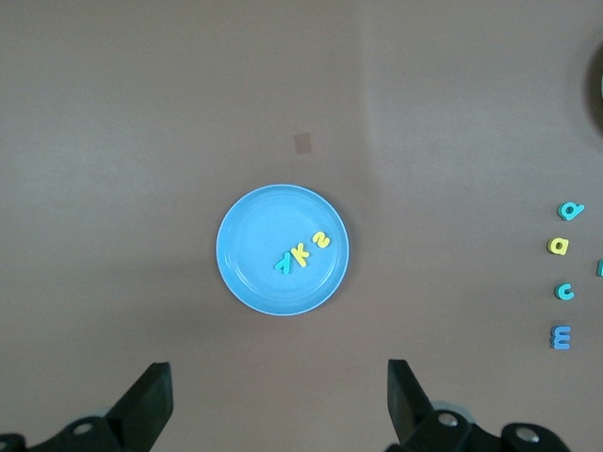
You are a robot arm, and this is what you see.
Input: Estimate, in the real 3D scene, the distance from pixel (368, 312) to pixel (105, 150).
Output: 47.8 centimetres.
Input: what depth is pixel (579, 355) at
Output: 56.7 centimetres.
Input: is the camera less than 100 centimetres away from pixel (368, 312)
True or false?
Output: True.
